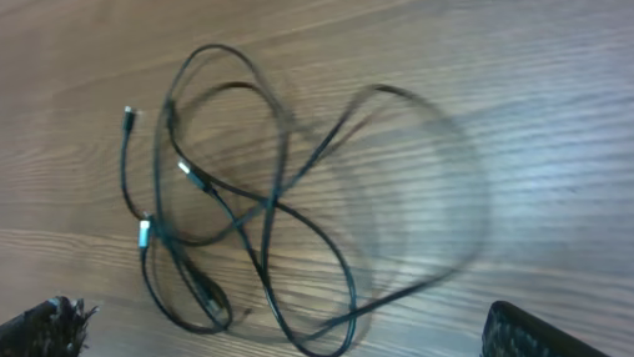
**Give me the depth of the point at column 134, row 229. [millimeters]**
roughly 470 millimeters

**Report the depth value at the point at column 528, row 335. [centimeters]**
roughly 8.3 centimeters

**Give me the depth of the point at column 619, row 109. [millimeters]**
roughly 283 millimeters

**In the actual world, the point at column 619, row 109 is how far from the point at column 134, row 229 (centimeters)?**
roughly 47.3 centimeters

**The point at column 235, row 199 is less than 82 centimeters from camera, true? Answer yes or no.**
yes

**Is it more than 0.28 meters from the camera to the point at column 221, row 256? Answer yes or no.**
yes

